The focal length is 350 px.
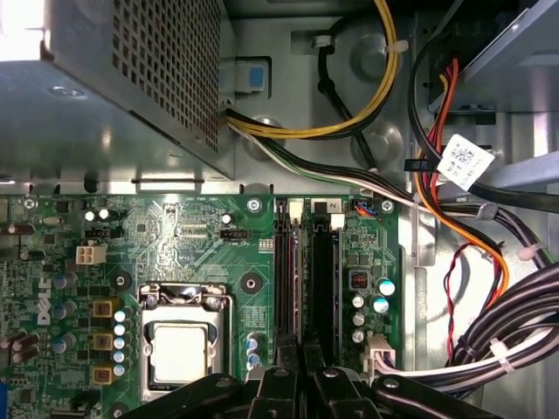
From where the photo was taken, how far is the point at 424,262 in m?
0.191

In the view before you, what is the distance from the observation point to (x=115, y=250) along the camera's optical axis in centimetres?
19.7

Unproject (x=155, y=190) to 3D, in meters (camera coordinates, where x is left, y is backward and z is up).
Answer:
(0.071, -0.200, 0.013)

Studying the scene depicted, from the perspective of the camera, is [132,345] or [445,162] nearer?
[445,162]

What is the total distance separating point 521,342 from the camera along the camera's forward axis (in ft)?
0.393

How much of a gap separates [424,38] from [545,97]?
68 mm

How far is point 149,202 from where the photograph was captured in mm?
198

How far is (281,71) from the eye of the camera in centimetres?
20.5

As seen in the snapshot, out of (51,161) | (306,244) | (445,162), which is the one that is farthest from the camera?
(306,244)

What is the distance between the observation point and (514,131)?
19.0 centimetres

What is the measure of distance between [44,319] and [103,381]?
5.1 centimetres

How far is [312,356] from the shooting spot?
0.415 feet

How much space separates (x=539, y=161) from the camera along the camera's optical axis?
0.307 feet

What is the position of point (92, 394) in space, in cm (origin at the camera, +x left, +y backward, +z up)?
(10.5, -19.4, -10.2)

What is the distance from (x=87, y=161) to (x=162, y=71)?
68 mm

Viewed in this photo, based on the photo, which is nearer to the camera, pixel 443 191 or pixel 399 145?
pixel 443 191

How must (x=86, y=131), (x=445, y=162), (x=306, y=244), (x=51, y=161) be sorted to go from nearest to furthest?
(x=86, y=131) < (x=445, y=162) < (x=51, y=161) < (x=306, y=244)

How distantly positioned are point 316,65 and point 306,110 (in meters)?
0.028

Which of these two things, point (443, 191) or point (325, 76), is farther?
point (325, 76)

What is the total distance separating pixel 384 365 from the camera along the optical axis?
0.157 metres

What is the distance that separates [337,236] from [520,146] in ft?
0.383

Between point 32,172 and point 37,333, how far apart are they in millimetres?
94

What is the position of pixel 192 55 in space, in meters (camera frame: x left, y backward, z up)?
(0.032, -0.129, 0.059)
